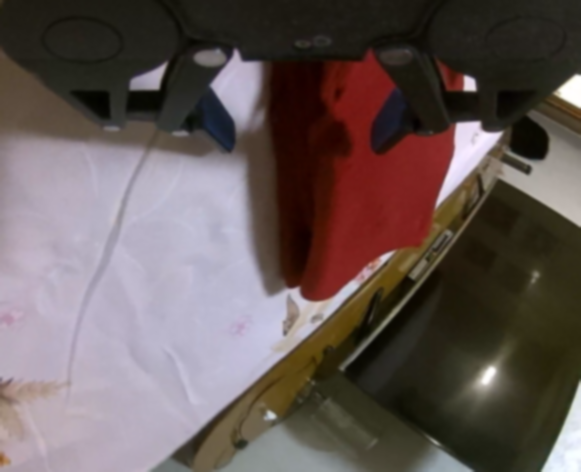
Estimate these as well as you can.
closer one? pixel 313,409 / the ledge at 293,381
The ledge at 293,381

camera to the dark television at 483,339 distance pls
76 cm

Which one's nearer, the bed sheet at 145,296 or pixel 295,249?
The bed sheet at 145,296

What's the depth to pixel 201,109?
10 cm

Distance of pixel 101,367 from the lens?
18 cm

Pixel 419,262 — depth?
99 cm

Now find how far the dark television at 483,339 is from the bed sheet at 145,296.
91 cm

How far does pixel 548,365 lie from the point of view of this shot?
64 cm

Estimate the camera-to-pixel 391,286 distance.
91 cm

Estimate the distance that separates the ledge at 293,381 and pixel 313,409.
21 cm

